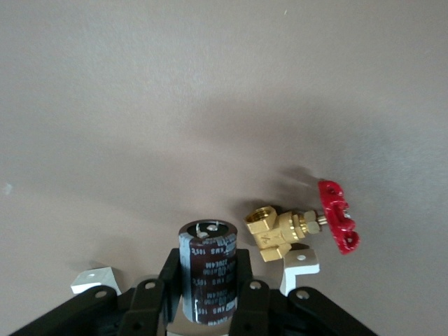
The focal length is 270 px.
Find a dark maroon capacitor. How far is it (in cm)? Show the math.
Location: (208, 270)
Opposite edges: (182, 272), (235, 272)
Size in pixels = 235 - 182 = 53 px
Real size ~ 2.7 cm
Distance from the camera = focal length * real size / size in pixels = 270 * 2.7 / 53 = 13.8 cm
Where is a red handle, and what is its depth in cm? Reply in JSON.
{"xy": [338, 217], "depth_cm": 17.2}
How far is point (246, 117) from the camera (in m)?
0.202
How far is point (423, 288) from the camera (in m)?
0.223
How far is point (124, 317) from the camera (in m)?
0.090
